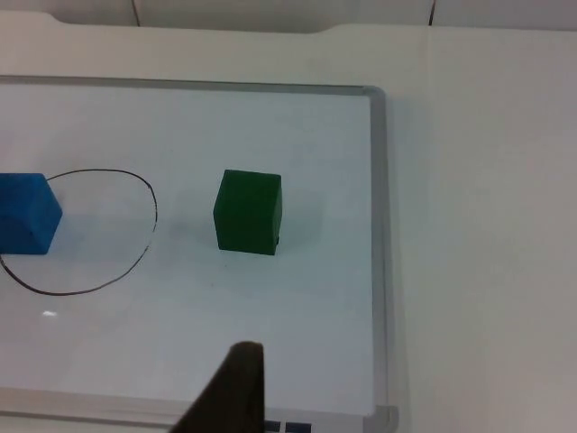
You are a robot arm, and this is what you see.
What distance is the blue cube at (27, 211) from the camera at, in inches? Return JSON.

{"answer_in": 17.4}

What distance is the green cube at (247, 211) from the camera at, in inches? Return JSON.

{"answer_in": 17.2}

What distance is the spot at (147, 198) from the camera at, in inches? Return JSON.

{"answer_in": 20.5}

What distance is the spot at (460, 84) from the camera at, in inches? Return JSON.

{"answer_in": 24.5}

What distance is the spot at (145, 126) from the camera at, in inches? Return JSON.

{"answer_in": 23.2}

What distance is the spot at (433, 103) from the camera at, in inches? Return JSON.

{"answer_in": 23.7}

